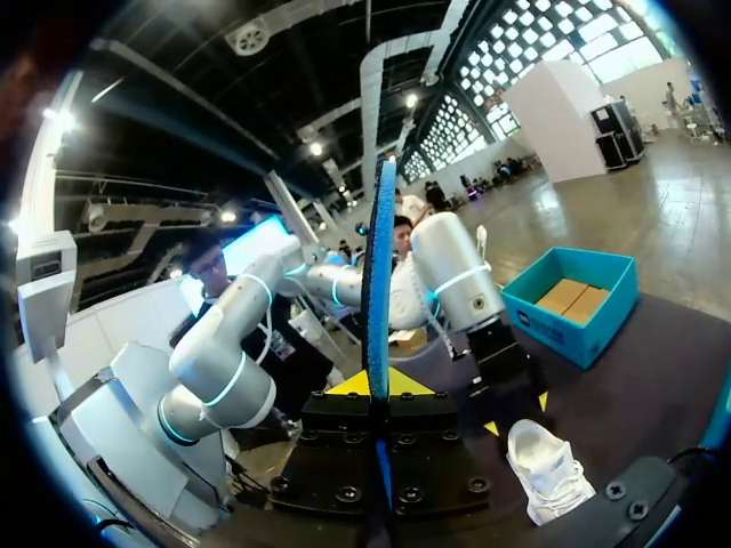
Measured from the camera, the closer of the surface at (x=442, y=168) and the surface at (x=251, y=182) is the surface at (x=251, y=182).
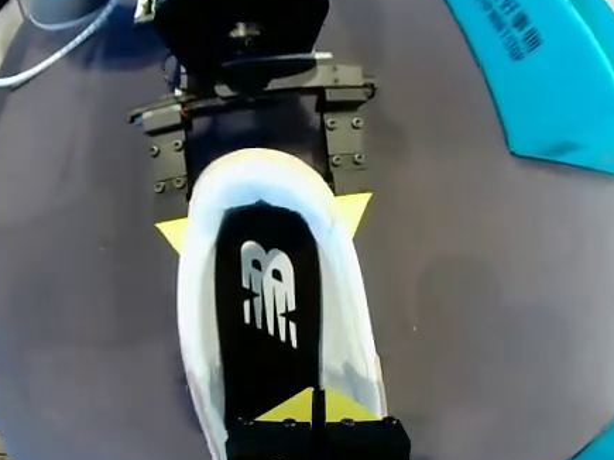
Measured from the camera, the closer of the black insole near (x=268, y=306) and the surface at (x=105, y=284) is the black insole near (x=268, y=306).
